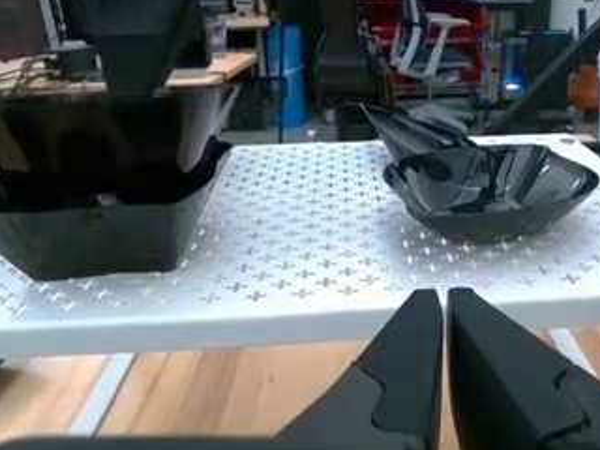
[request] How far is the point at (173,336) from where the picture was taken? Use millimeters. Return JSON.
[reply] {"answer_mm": 211}
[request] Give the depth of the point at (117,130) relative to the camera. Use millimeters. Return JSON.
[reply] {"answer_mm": 251}
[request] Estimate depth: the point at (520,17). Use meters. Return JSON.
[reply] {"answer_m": 3.657}
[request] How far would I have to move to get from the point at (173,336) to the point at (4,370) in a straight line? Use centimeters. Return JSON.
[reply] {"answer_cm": 28.3}
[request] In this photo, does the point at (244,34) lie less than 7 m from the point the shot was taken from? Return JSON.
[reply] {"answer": true}
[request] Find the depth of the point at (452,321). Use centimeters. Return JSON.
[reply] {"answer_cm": 9.0}
